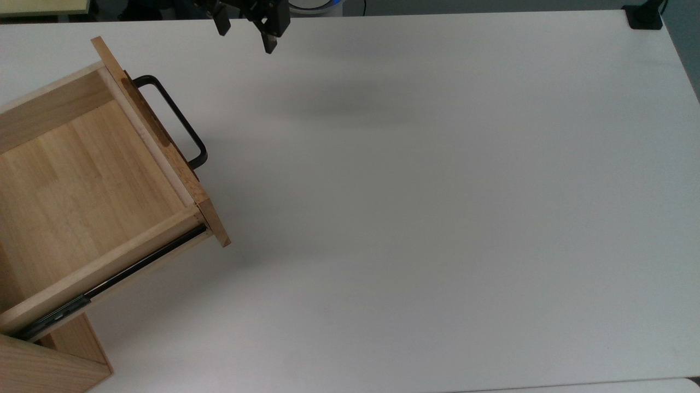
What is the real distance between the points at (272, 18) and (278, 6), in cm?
2.2
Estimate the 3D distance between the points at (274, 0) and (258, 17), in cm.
4.8
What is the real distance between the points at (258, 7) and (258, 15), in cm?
1.3
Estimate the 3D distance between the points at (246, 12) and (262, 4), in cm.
2.6
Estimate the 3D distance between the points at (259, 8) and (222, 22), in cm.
8.4
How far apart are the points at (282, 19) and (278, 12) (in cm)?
3.5
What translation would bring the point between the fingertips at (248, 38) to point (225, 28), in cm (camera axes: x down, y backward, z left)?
-1.5, -0.3, 3.2
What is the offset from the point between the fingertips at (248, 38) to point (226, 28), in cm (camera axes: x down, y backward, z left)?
-1.6, -0.5, 3.1
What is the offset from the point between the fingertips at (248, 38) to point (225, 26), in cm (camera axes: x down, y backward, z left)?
-1.7, -0.1, 3.1
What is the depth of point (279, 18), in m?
0.593
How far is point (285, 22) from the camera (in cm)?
61.8
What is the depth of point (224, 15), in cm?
66.4
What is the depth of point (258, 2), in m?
0.615
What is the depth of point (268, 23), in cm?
62.1
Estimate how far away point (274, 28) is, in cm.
60.6
